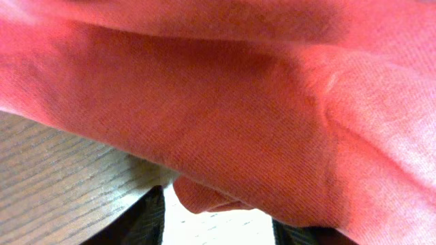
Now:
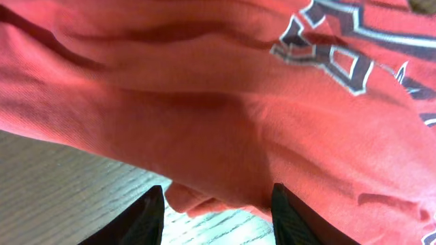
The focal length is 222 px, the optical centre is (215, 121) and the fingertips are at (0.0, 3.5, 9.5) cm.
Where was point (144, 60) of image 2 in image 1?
out of view
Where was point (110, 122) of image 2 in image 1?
[93, 85]
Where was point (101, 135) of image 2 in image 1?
[76, 103]
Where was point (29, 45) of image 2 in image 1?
out of view
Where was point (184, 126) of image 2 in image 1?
[208, 95]
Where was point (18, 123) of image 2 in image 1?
out of view
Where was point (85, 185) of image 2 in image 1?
[68, 171]
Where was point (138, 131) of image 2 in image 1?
[137, 102]
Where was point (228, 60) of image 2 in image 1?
out of view
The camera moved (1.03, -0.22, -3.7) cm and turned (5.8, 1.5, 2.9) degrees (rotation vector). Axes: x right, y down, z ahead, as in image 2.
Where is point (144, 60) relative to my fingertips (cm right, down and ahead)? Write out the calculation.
In image 1: out of view, so can't triangulate
Depth by eye ≈ 10.9 cm
Right of the camera = (x − centre x) × depth ÷ focal length = (144 − 215) × 10.9 ÷ 222 = -3.5 cm
Down from the camera = (y − centre y) × depth ÷ focal length = (60 − 121) × 10.9 ÷ 222 = -3.0 cm
From the fingertips = (right, down, depth) − fingertips = (-3.5, -3.0, 10.9) − (0.0, 3.5, 9.5) = (-3.5, -6.5, 1.4) cm
Would closing now pinch that exact spot? no
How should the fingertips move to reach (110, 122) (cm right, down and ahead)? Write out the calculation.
In image 1: (93, 85)
Lens distortion: small
With the camera's turn undone = (93, 85) rotated by (-5.8, -1.5, -2.9) degrees = (85, 114)
Parallax in x = 85 − 110 = -25 px
Pixels from centre = 85 − 215 = -130 px
Depth = (focal length × move right − pixels from centre × move ahead) ÷ parallax = (222 × 1.03 − (-130) × (-3.7)) ÷ (-25) = (228.66 − 481) ÷ (-25) = -252.34 ÷ (-25) = 10.1 cm
Right of the camera = (x − centre x) × depth ÷ focal length = (110 − 215) × 10.1 ÷ 222 = -4.8 cm
Down from the camera = (y − centre y) × depth ÷ focal length = (122 − 121) × 10.1 ÷ 222 = 0.0 cm
From the fingertips = (right, down, depth) − fingertips = (-4.8, 0.0, 10.1) − (0.0, 3.5, 9.5) = (-4.8, -3.5, 0.6) cm
Would closing now pinch that exact spot? no
